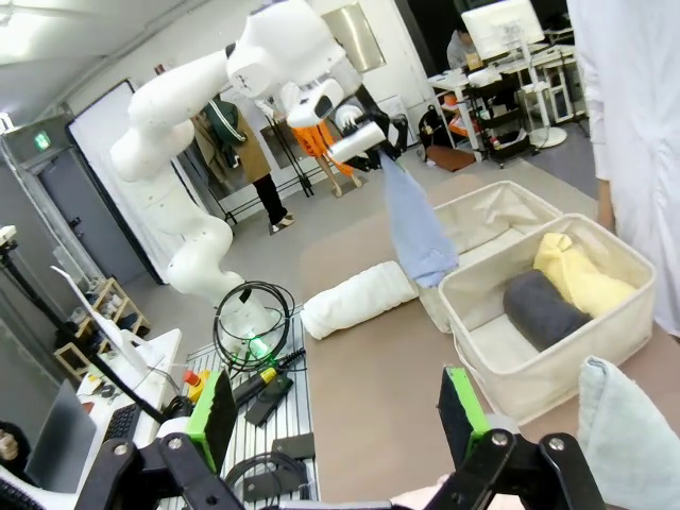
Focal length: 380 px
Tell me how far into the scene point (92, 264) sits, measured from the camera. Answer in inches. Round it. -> About 150 in
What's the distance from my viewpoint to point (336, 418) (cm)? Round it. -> About 63 cm
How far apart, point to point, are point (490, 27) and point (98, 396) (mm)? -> About 3466 mm
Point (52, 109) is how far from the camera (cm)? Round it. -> About 356 cm
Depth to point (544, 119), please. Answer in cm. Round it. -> About 282 cm
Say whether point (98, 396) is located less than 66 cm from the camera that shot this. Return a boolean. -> False
